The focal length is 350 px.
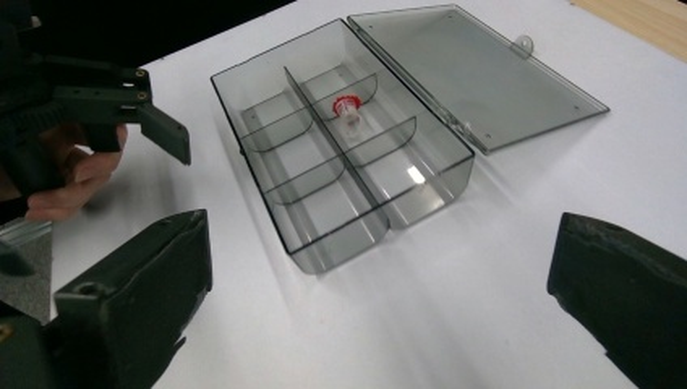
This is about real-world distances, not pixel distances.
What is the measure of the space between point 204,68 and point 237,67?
0.102 metres

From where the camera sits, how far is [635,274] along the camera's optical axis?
0.064 meters

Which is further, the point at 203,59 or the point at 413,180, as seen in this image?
the point at 203,59

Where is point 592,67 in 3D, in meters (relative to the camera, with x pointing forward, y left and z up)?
(0.275, -0.197, 0.101)

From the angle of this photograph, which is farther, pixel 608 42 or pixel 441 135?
pixel 608 42

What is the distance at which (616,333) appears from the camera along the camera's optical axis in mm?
70

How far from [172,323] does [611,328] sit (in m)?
0.089

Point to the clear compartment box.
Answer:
(357, 172)

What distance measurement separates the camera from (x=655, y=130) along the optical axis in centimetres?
23.5

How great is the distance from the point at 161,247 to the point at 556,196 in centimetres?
23.4

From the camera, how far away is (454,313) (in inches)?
7.84

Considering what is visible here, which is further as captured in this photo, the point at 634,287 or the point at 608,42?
the point at 608,42

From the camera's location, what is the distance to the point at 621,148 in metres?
0.234

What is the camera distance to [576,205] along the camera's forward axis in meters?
0.220

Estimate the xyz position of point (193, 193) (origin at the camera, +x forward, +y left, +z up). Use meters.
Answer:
(0.283, 0.120, 0.002)

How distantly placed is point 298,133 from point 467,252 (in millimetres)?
163

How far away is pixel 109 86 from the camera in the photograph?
8.60 inches

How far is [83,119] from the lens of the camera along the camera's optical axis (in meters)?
0.212
